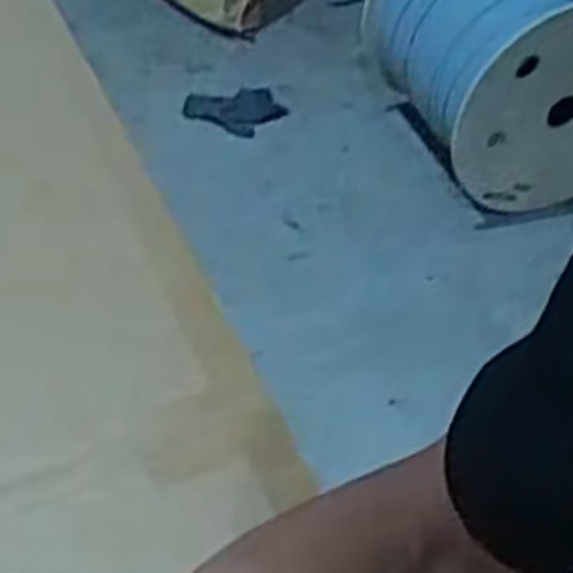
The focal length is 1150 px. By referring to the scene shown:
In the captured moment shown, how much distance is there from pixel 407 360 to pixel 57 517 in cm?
107.7

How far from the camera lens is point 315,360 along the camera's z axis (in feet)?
5.088

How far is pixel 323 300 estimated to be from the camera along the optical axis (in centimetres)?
162.4

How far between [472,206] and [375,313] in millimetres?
244

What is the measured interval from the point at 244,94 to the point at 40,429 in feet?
4.708

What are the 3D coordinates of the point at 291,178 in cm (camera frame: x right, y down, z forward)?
(0.7, -16.2, 176.0)

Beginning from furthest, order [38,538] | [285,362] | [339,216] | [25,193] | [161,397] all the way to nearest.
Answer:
[339,216] → [285,362] → [25,193] → [161,397] → [38,538]

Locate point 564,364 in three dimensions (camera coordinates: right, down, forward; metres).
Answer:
(0.086, 0.024, 0.356)

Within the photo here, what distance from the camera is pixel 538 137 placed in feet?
5.511

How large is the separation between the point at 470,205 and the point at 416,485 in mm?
1340

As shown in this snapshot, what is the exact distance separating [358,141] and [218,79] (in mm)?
261

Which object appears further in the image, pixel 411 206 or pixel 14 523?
pixel 411 206

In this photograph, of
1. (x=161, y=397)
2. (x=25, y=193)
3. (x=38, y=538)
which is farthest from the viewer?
(x=25, y=193)

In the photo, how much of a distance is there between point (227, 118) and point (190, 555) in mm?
1430

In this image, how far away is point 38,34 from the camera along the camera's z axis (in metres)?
1.094

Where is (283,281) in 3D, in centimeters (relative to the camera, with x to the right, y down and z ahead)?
(-0.4, -0.6, 164.0)

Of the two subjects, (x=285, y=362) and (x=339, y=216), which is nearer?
(x=285, y=362)

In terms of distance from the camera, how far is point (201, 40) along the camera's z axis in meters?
2.030

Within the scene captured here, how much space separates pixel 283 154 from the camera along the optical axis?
1811 mm

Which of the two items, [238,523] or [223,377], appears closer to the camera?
[238,523]

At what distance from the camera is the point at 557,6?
62.45 inches

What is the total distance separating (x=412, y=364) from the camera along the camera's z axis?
1.533 metres

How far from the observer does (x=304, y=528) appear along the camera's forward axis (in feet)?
1.336
